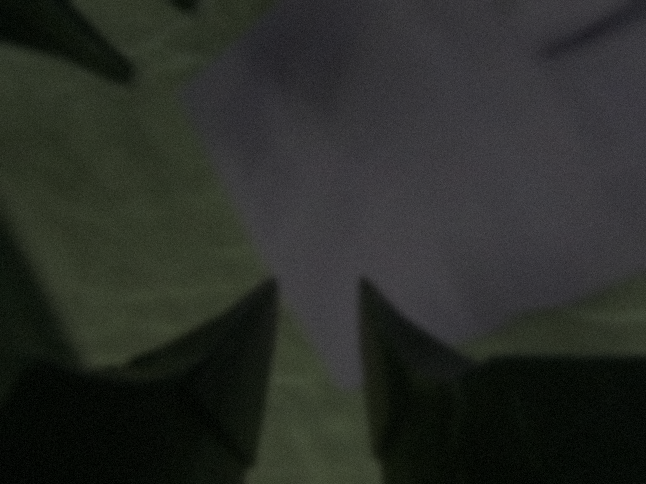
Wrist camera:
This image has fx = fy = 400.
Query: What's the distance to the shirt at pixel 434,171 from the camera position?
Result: 24.8 centimetres
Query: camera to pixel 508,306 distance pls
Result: 24.3 centimetres
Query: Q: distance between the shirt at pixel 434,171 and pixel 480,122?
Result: 3.9 centimetres
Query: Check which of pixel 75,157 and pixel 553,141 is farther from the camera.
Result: Pixel 75,157
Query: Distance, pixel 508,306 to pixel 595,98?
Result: 12.7 centimetres
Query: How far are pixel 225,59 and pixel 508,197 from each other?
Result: 21.8 centimetres
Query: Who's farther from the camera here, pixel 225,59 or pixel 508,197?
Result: Pixel 225,59
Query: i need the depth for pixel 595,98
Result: 21.5 centimetres
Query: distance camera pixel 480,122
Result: 23.6 centimetres
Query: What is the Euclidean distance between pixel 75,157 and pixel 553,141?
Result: 37.8 centimetres
